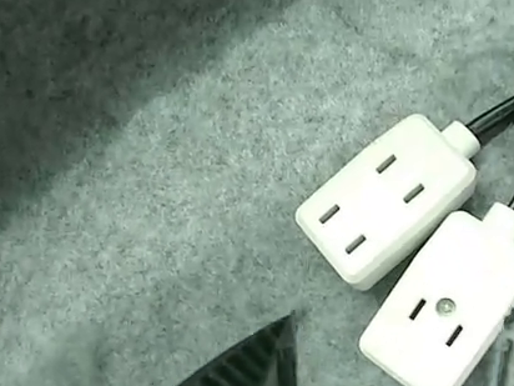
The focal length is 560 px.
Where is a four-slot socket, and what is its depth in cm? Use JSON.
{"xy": [387, 199], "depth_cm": 16.0}
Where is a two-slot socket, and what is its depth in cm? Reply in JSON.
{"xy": [449, 307], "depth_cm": 15.6}
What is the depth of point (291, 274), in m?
0.190
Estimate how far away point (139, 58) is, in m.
0.220
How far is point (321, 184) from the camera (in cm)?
19.0
